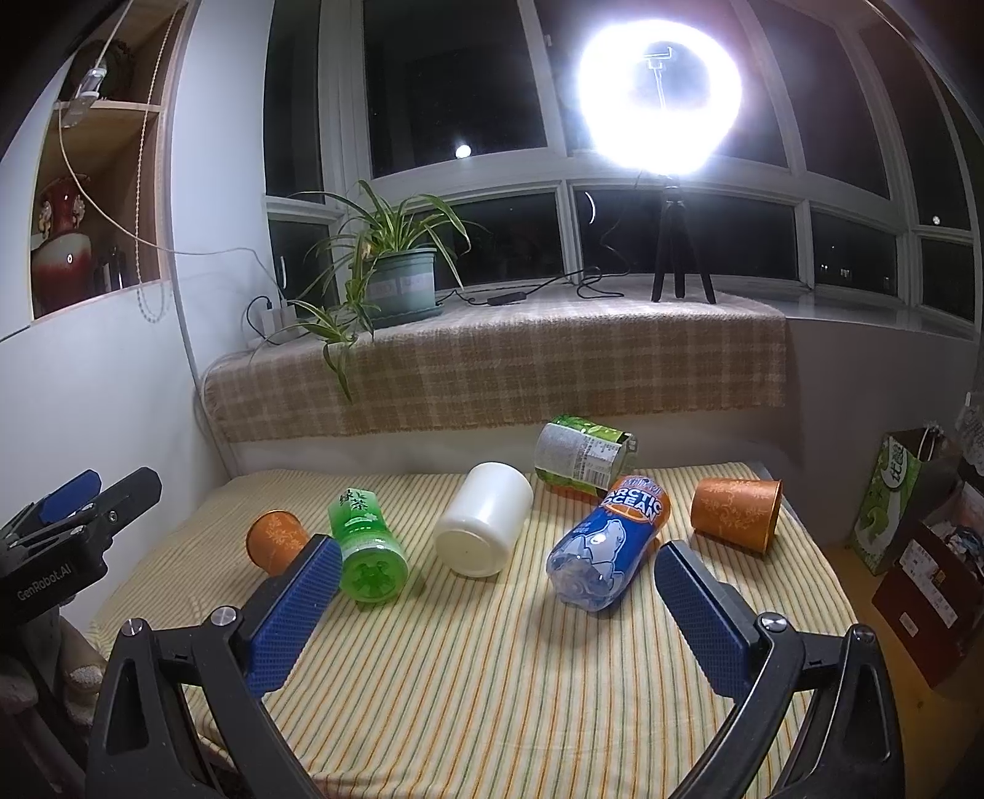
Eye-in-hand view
Measured from the camera, the farther of the blue Arctic Ocean bottle at (592, 564) and the plant is the plant.
In the real scene, the green tea bottle at (374, 562) and the orange paper cup at (736, 511) are separated by 0.323 m, point to point.
The real-world width of the white cup at (476, 533) is close to 0.068 m.
In camera coordinates, the white cup at (476, 533) has a depth of 0.306 m.
